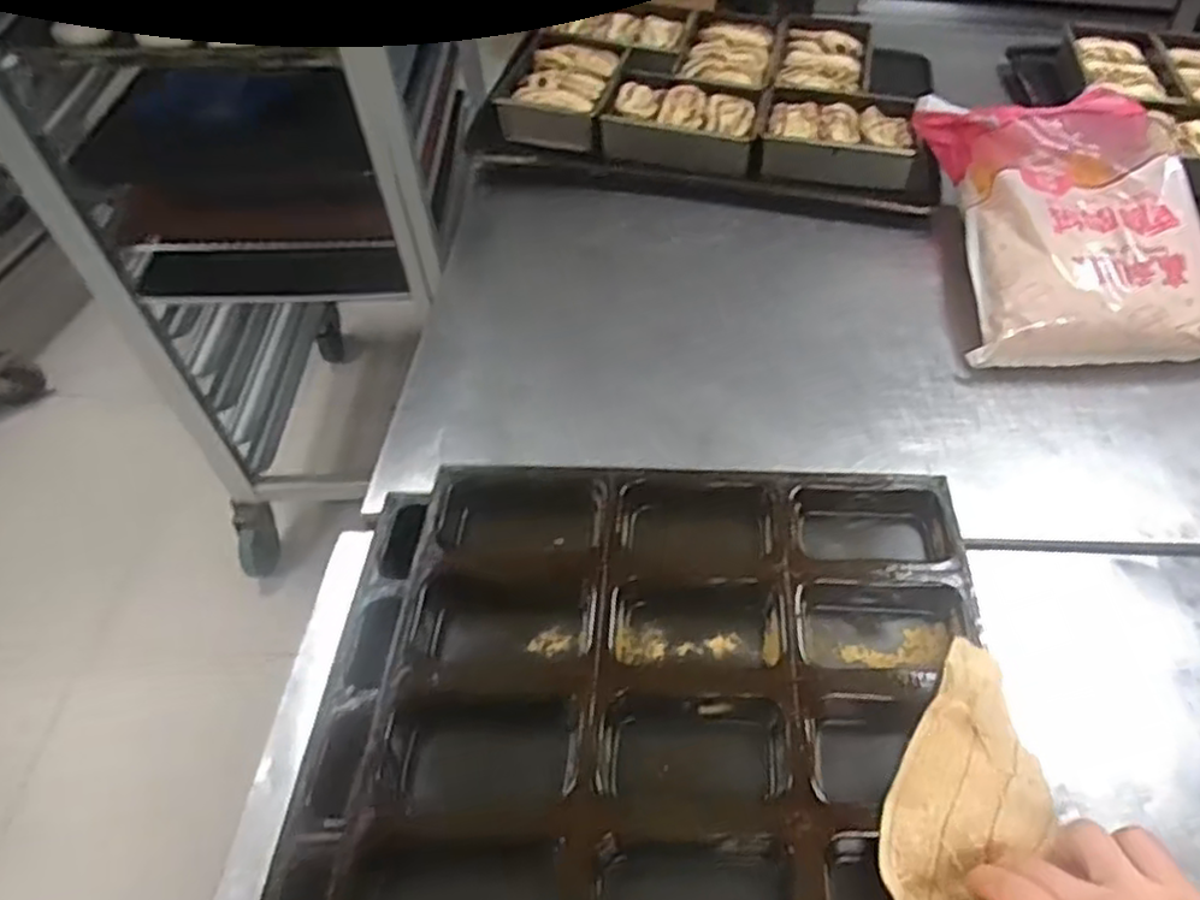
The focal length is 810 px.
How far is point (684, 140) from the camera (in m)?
0.99
